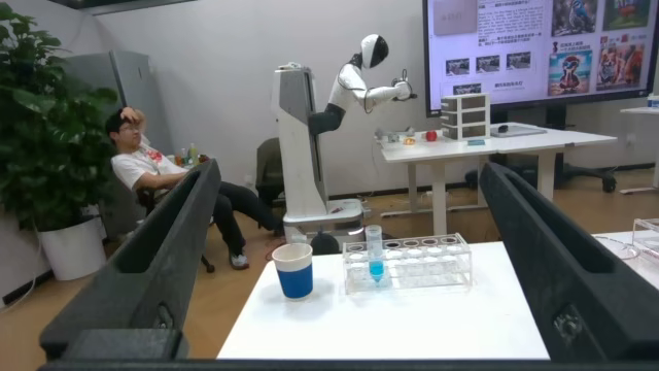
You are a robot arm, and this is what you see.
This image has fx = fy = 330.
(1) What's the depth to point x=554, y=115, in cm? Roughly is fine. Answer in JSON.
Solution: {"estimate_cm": 309}
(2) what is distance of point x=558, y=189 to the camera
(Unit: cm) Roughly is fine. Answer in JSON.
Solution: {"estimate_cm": 316}
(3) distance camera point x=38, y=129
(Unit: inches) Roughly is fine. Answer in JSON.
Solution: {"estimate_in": 85}
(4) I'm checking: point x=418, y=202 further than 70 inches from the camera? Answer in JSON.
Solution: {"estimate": true}
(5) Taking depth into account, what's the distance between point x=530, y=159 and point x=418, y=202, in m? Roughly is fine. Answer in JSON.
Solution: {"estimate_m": 1.23}
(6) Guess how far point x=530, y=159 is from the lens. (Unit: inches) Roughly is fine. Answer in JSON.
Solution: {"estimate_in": 130}
